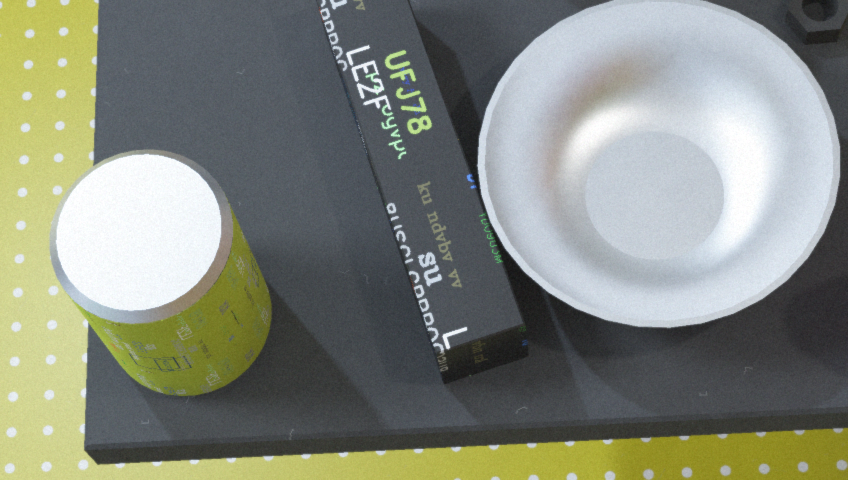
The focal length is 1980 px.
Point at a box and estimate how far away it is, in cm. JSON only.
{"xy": [425, 186], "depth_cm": 85.2}
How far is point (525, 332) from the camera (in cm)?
83.6
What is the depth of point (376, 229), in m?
0.895
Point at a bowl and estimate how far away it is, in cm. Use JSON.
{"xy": [659, 161], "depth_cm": 89.2}
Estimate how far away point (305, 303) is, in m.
0.885
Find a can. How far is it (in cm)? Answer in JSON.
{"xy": [162, 271], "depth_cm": 77.8}
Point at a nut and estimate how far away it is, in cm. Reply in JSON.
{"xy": [817, 28], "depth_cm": 89.8}
